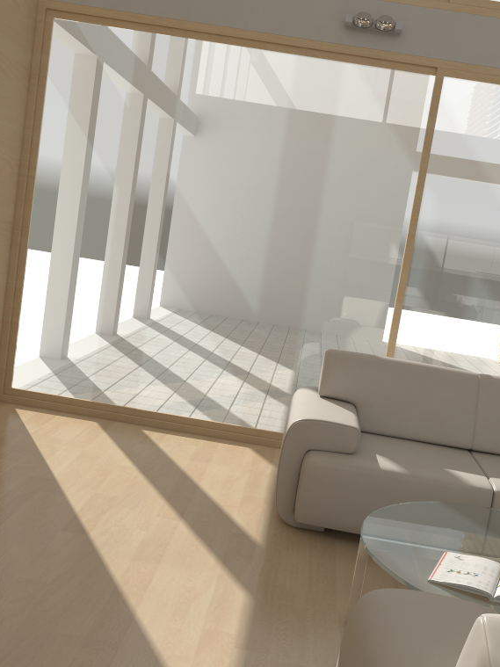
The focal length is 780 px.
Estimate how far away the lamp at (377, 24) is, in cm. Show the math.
Opposite edges: (344, 21), (401, 30)
True size ≈ 36.3 cm
Apparent size = sqrt((401 - 344)^2 + (30 - 21)^2) = 58 px
Distance from the camera = focal length * true size / apparent size = 780 * 36.3 / 58 = 488.2 cm
